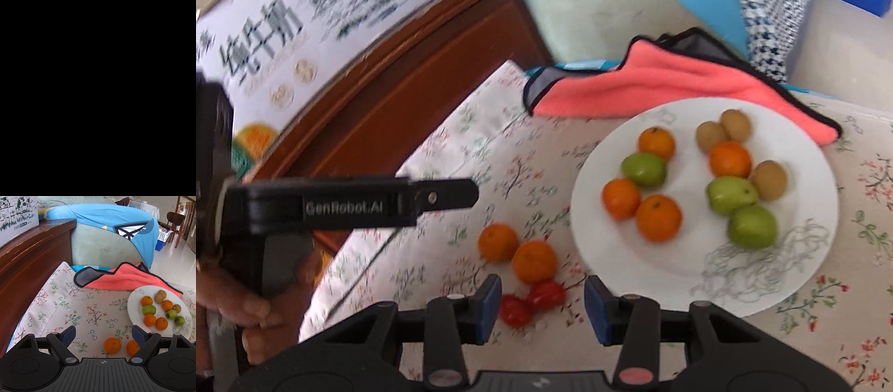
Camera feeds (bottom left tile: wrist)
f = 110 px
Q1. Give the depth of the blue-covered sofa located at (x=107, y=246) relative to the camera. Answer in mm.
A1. 378 millimeters

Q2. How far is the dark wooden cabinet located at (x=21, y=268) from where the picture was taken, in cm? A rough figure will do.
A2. 19 centimeters

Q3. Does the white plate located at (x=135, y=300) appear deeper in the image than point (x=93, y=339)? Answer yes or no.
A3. Yes

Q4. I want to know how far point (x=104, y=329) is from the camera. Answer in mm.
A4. 237 millimeters

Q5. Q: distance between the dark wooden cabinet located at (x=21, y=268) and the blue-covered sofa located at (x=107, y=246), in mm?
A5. 292 millimeters

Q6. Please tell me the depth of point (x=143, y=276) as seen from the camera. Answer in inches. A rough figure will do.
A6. 13 inches

